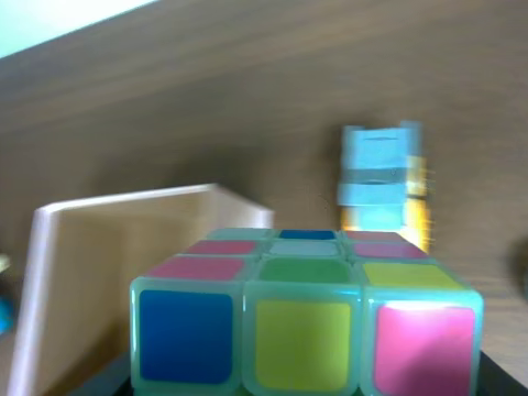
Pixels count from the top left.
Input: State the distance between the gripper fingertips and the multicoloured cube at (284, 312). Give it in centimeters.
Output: 4.3 cm, roughly.
